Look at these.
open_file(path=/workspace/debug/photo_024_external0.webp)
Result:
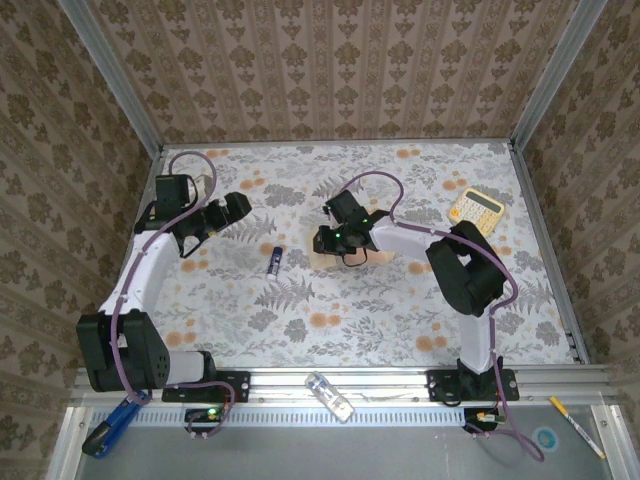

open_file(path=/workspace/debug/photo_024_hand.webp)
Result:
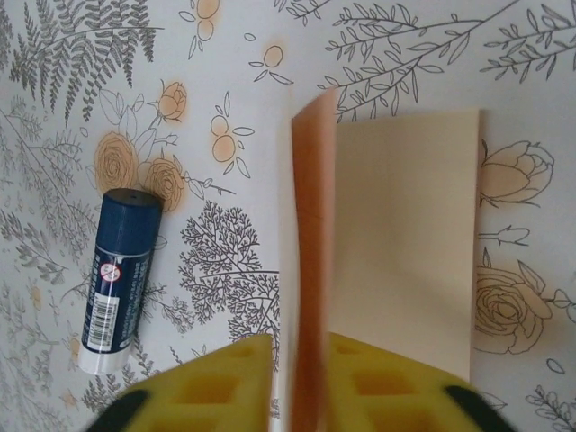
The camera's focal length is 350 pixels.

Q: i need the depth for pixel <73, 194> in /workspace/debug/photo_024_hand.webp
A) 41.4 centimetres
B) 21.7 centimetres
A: B
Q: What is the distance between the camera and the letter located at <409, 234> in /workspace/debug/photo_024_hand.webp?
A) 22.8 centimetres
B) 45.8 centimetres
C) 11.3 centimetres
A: C
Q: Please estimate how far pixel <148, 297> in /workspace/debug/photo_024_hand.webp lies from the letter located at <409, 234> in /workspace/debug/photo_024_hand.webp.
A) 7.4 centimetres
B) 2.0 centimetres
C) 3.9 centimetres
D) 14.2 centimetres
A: D
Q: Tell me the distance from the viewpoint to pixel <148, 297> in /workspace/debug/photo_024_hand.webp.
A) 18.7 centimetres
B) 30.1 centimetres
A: A
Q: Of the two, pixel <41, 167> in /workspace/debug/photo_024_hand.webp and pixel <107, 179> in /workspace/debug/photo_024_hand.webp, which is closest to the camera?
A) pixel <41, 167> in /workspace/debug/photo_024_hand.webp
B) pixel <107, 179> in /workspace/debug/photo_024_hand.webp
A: B
